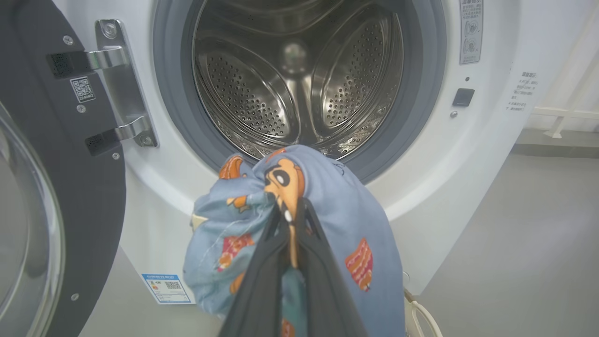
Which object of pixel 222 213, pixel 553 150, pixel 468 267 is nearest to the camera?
pixel 222 213

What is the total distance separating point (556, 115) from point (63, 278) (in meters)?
1.993

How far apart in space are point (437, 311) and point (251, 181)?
61.6 centimetres

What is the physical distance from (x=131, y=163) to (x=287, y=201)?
11.65 inches

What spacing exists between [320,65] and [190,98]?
0.397 metres

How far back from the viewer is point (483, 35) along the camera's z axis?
0.248 meters

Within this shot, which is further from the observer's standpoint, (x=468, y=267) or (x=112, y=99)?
(x=468, y=267)

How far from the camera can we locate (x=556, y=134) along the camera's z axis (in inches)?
49.09

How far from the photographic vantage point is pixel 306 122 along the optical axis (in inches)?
25.51

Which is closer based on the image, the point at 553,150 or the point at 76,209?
the point at 76,209

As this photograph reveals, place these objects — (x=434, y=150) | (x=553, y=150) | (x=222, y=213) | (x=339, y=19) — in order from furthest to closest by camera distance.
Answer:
(x=553, y=150) > (x=339, y=19) > (x=434, y=150) > (x=222, y=213)

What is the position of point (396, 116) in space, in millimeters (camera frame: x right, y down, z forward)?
(131, -87, 314)

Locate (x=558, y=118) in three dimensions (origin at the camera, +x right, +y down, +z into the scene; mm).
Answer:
(1467, -356, 1234)

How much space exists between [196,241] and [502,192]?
3.976 feet

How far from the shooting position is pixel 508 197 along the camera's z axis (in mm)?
901

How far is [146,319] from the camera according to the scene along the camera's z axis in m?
0.478

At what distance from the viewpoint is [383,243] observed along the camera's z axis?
13.4cm

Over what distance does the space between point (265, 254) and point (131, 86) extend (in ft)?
0.926

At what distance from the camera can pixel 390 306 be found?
0.127 m

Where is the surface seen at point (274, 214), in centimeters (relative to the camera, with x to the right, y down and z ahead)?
(-1.0, 1.4, 9.3)

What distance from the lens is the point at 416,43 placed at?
0.841 feet

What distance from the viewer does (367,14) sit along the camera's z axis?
511 millimetres

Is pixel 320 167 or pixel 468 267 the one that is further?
pixel 468 267
